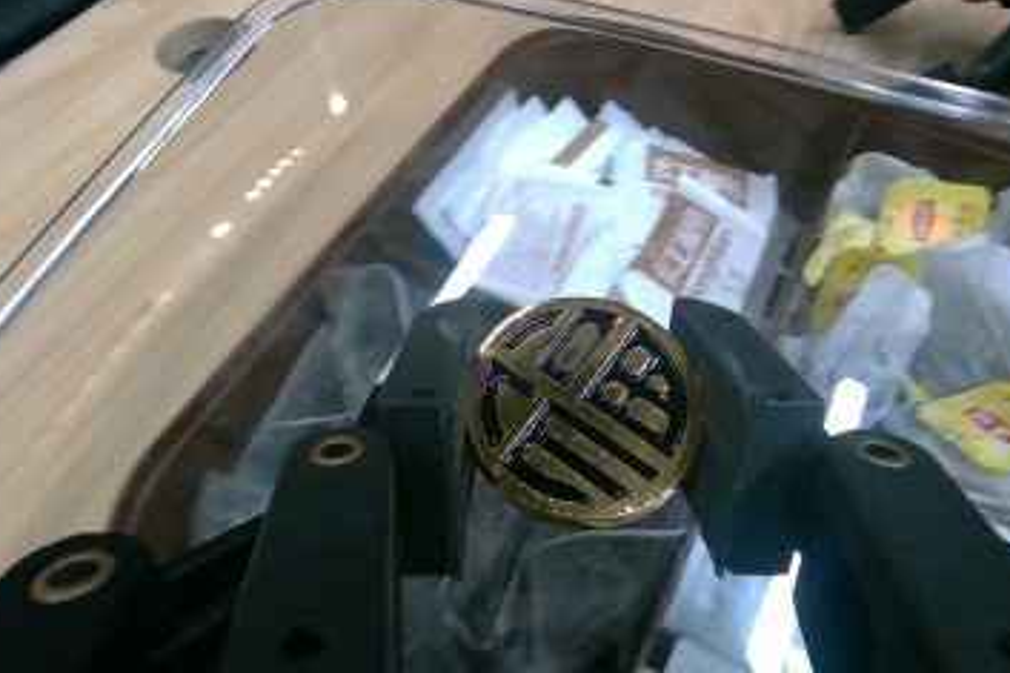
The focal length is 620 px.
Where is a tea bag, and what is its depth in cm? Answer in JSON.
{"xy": [1005, 336], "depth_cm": 17.5}
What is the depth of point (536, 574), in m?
0.154
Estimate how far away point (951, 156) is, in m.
0.207
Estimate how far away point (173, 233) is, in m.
0.275
